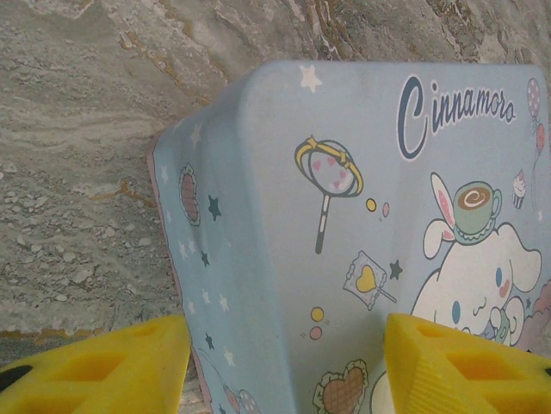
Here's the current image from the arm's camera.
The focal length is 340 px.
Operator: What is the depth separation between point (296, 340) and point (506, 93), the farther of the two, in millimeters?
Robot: 56 millimetres
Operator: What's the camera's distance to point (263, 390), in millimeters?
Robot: 86 millimetres
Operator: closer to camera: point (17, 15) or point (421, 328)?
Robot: Point (421, 328)
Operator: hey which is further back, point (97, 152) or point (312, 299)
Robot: Point (97, 152)
